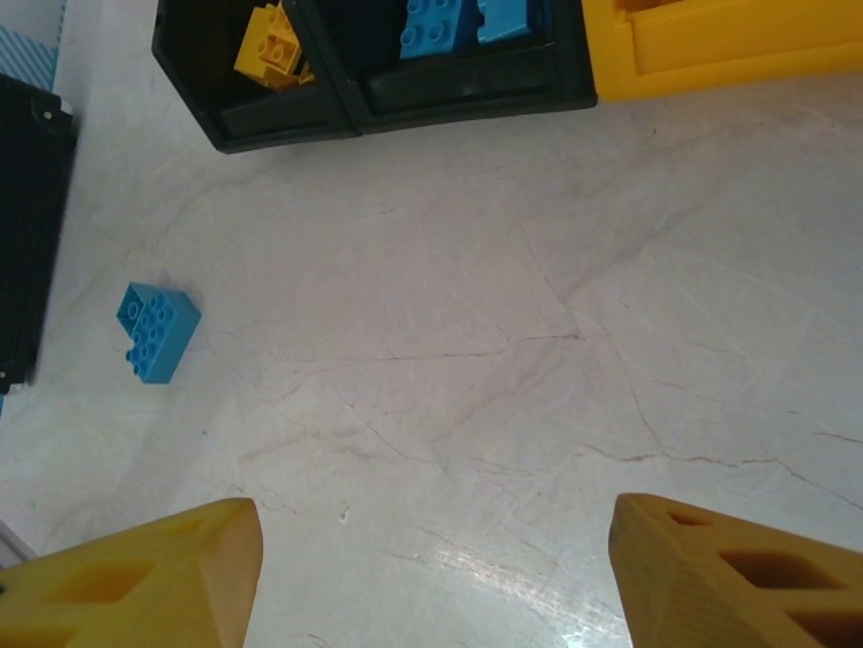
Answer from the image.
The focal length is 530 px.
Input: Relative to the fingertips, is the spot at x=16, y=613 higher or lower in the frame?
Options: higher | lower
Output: lower
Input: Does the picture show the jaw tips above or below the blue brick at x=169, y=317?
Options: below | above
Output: below
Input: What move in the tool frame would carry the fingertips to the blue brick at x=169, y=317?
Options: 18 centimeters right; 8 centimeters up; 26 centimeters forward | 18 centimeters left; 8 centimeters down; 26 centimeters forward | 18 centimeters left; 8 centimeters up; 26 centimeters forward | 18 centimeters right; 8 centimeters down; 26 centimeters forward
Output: 18 centimeters left; 8 centimeters down; 26 centimeters forward
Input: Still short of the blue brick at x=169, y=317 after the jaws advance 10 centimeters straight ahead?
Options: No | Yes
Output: Yes
